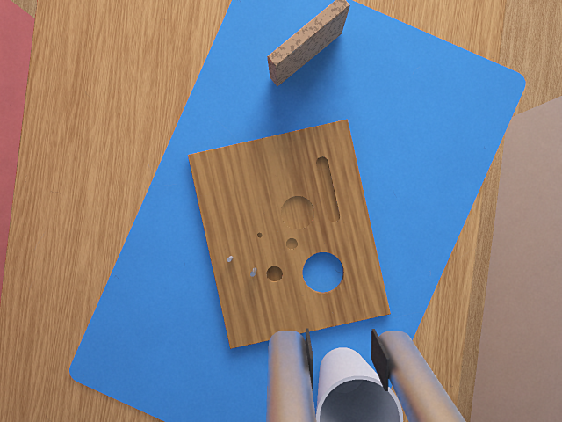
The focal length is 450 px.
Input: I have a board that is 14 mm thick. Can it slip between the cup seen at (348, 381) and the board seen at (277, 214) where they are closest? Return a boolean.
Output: true
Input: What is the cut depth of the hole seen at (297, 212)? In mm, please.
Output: around 3 mm
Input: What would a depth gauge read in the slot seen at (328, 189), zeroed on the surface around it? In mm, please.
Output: around 4 mm
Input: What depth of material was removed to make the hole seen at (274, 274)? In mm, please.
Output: around 7 mm
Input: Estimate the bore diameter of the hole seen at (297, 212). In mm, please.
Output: around 36 mm
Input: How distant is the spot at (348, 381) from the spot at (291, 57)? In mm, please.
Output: around 339 mm
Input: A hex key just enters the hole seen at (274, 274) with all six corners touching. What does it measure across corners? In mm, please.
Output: around 17 mm
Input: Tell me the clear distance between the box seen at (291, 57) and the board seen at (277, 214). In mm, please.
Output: around 52 mm
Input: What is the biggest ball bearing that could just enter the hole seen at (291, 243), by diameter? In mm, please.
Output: around 12 mm
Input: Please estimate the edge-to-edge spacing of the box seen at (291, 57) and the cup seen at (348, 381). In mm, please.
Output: around 282 mm
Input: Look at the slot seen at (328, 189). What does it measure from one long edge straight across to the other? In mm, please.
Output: around 13 mm
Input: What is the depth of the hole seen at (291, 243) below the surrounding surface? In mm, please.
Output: around 3 mm
